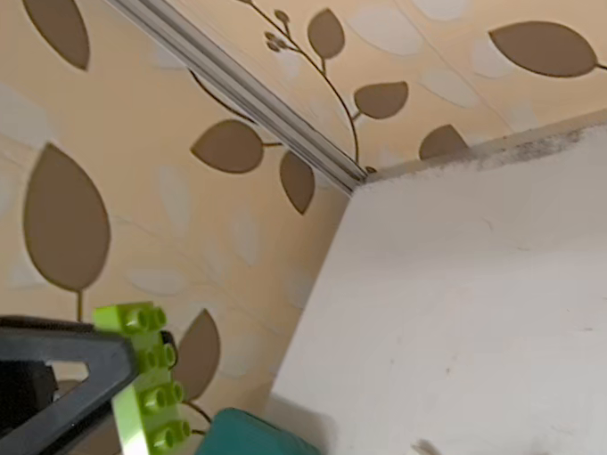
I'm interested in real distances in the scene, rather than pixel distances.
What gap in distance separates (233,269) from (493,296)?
446mm

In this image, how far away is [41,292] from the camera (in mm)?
814

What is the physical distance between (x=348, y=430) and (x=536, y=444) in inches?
9.88

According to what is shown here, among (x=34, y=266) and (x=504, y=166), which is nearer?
(x=504, y=166)

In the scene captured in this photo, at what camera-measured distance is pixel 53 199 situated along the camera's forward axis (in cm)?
83.3

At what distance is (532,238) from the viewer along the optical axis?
0.57 metres

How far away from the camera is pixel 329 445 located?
26.28 inches

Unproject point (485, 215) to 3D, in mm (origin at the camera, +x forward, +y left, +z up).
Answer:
(655, -203, 14)

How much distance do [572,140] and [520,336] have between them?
220 mm

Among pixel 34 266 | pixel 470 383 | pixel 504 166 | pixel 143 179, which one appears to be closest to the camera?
pixel 470 383

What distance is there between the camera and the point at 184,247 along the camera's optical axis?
0.90 meters

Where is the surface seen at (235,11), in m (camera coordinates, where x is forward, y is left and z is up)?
(0.754, 0.059, 0.221)

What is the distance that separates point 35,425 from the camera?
28.8 cm

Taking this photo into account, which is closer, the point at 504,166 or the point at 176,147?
the point at 504,166

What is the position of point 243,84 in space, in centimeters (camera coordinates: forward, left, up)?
(88.3, 6.2, 17.3)

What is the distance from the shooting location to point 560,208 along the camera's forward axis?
56.3cm

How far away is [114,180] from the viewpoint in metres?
0.87

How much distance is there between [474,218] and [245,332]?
0.41 metres

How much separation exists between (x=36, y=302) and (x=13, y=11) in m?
0.30

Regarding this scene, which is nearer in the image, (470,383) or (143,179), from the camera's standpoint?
(470,383)

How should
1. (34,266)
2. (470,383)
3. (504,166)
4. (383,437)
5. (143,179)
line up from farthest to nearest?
(143,179) → (34,266) → (504,166) → (383,437) → (470,383)

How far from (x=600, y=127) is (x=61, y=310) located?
25.29 inches

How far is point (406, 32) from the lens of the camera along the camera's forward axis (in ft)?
2.15
